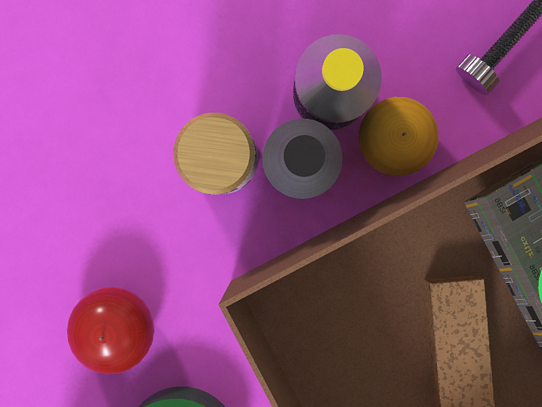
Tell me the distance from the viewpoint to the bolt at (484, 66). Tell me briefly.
That's 30.7 in.
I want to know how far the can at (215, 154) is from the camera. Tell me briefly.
Somewhere near 27.5 in.
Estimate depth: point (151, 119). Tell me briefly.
Looks like 32.3 in.
